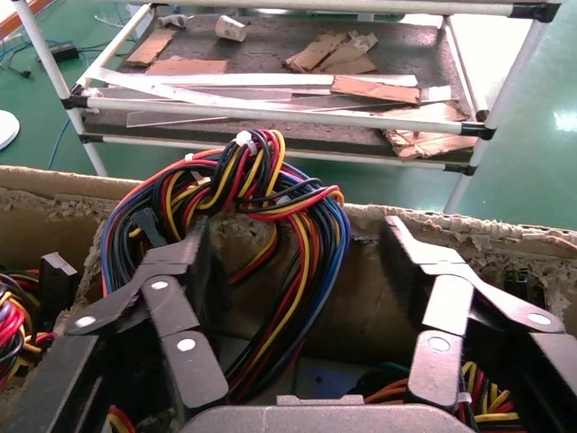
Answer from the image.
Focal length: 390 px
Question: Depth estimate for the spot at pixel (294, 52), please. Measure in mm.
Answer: 1264 millimeters.

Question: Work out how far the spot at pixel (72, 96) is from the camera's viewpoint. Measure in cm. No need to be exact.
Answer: 101 centimeters.

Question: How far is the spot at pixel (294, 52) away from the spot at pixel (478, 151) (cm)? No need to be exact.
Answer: 64 centimeters.

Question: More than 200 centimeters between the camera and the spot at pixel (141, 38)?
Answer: No.

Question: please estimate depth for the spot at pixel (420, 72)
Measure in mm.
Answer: 1192 millimeters.

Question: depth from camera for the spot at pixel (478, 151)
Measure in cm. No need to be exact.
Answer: 97 centimeters.

